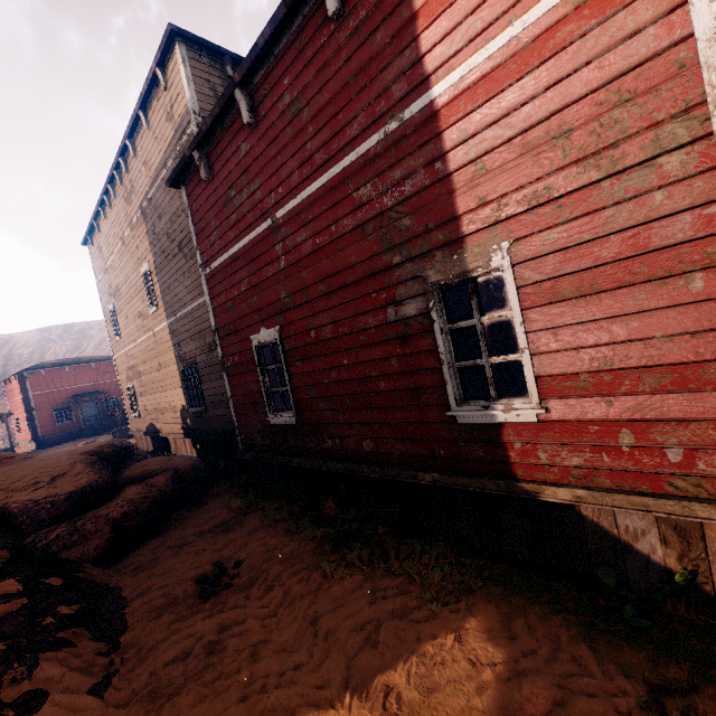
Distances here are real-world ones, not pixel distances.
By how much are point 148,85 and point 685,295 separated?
13073 mm

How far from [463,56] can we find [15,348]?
3839 inches

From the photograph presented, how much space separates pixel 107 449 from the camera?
907 centimetres

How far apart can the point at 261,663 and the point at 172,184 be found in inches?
339

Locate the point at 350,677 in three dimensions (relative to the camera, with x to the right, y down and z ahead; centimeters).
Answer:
(-6, 269, 301)

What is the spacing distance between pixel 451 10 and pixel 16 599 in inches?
302

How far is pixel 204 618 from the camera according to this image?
13.7ft

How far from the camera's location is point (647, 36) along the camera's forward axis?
8.16 ft

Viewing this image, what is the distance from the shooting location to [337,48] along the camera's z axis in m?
4.34

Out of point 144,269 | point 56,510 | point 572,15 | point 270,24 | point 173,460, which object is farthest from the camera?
point 144,269

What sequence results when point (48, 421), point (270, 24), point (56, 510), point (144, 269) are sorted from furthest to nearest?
point (48, 421) > point (144, 269) > point (56, 510) > point (270, 24)

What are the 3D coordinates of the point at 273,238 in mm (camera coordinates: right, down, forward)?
(-1385, -1954, 5871)

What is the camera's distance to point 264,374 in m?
6.83

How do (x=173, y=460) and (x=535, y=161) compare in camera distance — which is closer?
(x=535, y=161)

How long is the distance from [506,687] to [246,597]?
10.0 feet

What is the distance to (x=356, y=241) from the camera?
465 centimetres

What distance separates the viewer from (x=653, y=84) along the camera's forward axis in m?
2.51

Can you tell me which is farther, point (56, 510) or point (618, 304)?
point (56, 510)

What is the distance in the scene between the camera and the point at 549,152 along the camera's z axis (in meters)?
2.99

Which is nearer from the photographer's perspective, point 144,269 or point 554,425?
point 554,425

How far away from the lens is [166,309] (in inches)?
486

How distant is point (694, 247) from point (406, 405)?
2975 millimetres

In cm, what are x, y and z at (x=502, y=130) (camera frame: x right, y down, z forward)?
(130, -205, 322)
